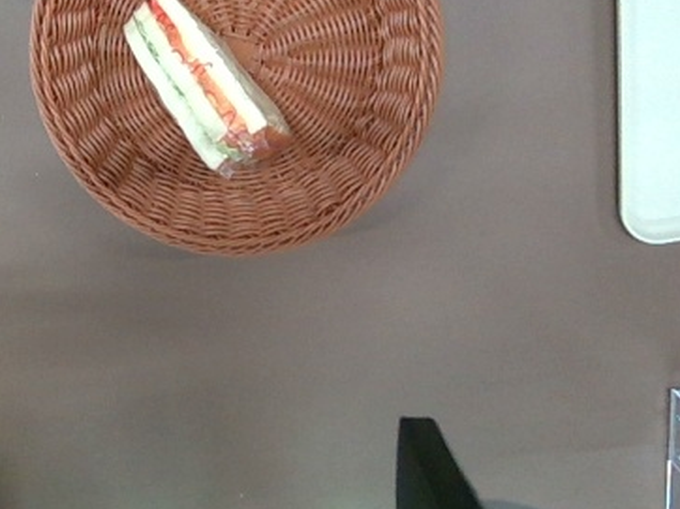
What distance lies between the sandwich and the tips of the gripper (inches)?
13.3
How much lateral travel brings the tool tip in line with the round reddish-brown basket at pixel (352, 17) (inches)? Use signs: + is right.
3.8
